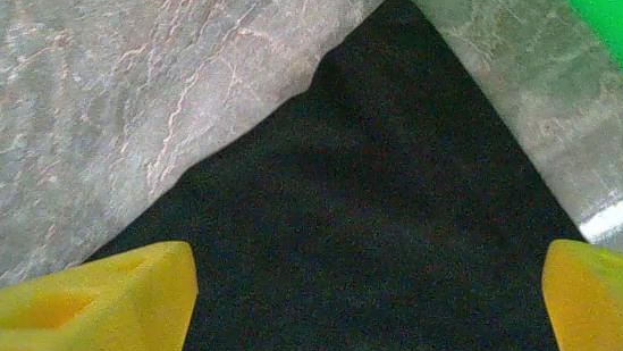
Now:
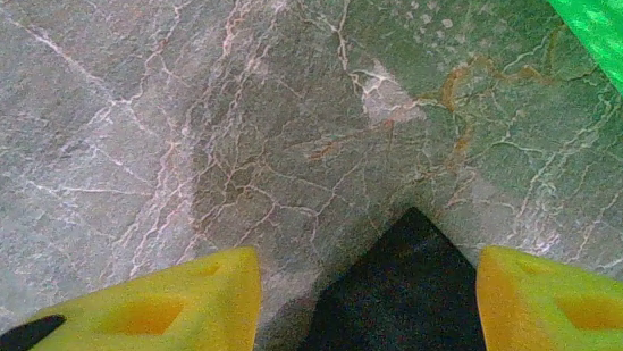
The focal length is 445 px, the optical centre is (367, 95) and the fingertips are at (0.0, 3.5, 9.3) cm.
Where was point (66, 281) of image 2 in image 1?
[128, 35]
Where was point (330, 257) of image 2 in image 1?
[316, 30]
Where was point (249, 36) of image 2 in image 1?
out of view
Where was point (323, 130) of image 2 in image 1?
out of view
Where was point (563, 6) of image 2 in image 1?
out of view
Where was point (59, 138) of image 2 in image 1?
out of view
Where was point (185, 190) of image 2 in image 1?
out of view
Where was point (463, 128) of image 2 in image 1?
out of view
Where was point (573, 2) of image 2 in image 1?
out of view
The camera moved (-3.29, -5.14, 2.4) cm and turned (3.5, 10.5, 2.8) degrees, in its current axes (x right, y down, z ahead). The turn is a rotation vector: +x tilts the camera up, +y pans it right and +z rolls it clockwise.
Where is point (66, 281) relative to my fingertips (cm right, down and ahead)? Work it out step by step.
In image 1: (128, 35)
Lens distortion: small
With the camera's turn undone = (128, 35) rotated by (-3.5, -10.5, -2.8) degrees = (10, 72)
Shift in y = 72 - 281 = -209 px
Pixels from centre = 72 - 95 = -23 px
Depth = (focal length * move down - pixels from centre * move ahead) / shift = (445 * (-5.14) - (-23) * 2.4) / (-209) = (-2287.3 - (-55.2)) / (-209) = -2232.1 / (-209) = 10.7 cm
Right of the camera = (x - centre x) * depth / focal length = (66 - 367) * 10.7 / 445 = -7.2 cm
Down from the camera = (y - centre y) * depth / focal length = (281 - 95) * 10.7 / 445 = 4.5 cm
Offset = (right, down, depth) - fingertips = (-7.2, 4.5, 10.7) - (0.0, 3.5, 9.3) = (-7.2, 1.0, 1.4) cm
Would closing now pinch that exact spot? no
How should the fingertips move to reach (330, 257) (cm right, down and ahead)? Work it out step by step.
In image 1: (316, 30)
Lens distortion: small
With the camera's turn undone = (316, 30) rotated by (-3.5, -10.5, -2.8) degrees = (229, 60)
Shift in y = 60 - 257 = -197 px
Pixels from centre = 60 - 95 = -35 px
Depth = (focal length * move down - pixels from centre * move ahead) / shift = (445 * (-5.14) - (-35) * 2.4) / (-197) = (-2287.3 - (-84)) / (-197) = -2203.3 / (-197) = 11.2 cm
Right of the camera = (x - centre x) * depth / focal length = (330 - 367) * 11.2 / 445 = -0.9 cm
Down from the camera = (y - centre y) * depth / focal length = (257 - 95) * 11.2 / 445 = 4.1 cm
Offset = (right, down, depth) - fingertips = (-0.9, 4.1, 11.2) - (0.0, 3.5, 9.3) = (-0.9, 0.6, 1.9) cm
Would closing now pinch that exact spot? maybe
